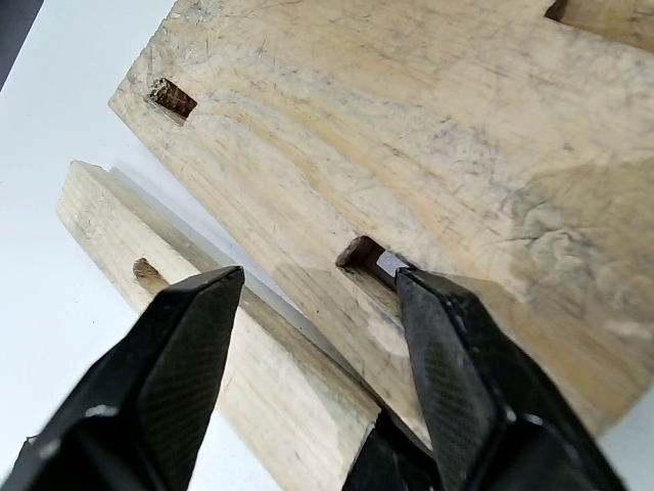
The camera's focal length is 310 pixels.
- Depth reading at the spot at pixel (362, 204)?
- 105 mm.
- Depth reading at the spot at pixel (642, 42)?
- 83 mm.
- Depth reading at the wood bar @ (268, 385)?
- 110 mm.
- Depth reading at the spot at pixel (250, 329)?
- 110 mm.
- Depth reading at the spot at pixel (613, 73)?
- 81 mm.
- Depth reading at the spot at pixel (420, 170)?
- 99 mm.
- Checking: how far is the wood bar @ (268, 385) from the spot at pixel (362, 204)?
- It comes to 72 mm.
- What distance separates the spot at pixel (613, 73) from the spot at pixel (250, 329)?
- Somewhere around 131 mm.
